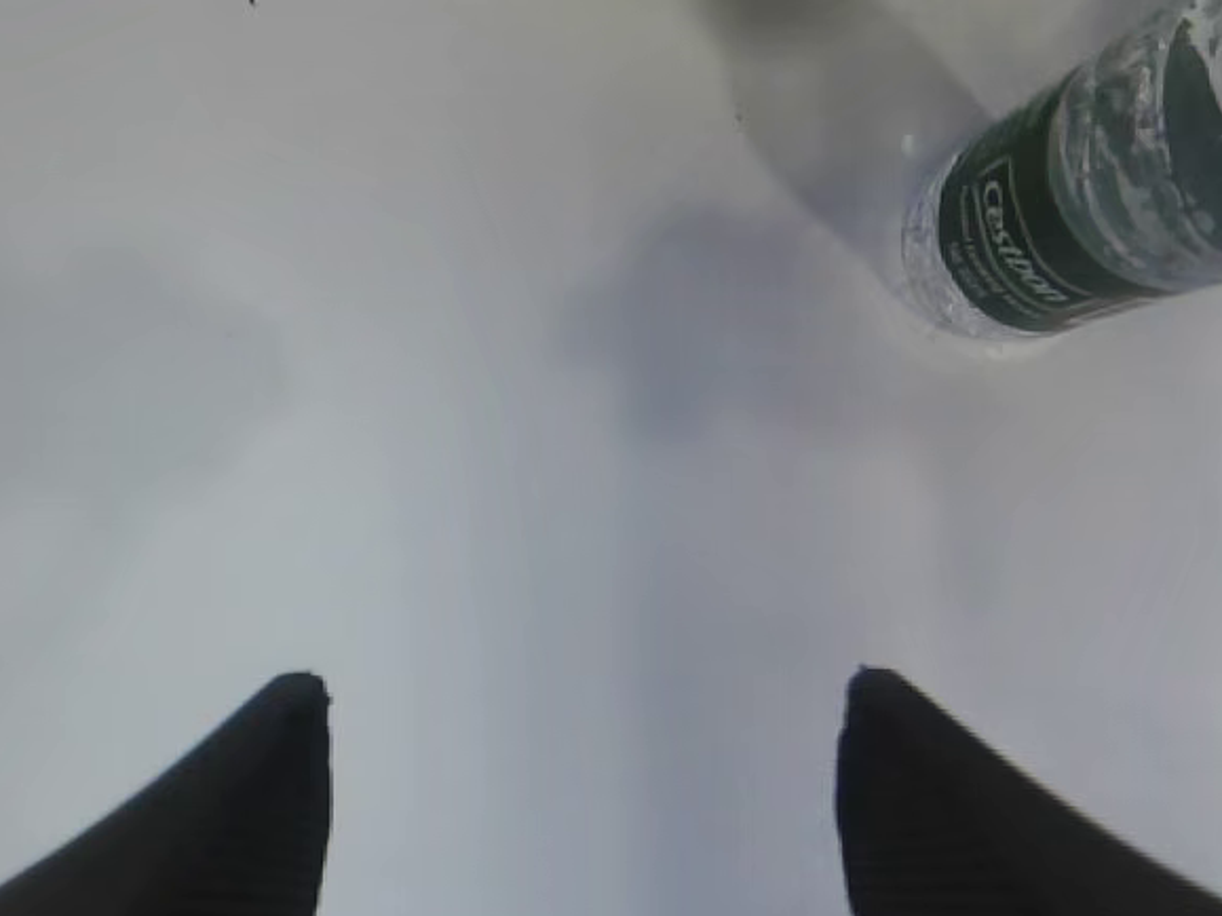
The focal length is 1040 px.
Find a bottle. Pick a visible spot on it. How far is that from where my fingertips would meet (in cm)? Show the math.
Where the fingertips would meet: at (583, 746), depth ≈ 12.0 cm
Bottle: at (1092, 210), depth ≈ 21.8 cm
Ahead = object depth − fingertip depth = 21.8 − 12.0 = 9.8 cm
Right of the fingertips ≈ 10.7 cm
Down from the fingertips ≈ -8.6 cm
Straight-line distance = √(ahead² + right² + down²) = √(9.8² + 10.7² + (-8.6)²) = 16.9 cm
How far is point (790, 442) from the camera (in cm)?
29.5
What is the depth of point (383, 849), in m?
0.278
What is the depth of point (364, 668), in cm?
28.0
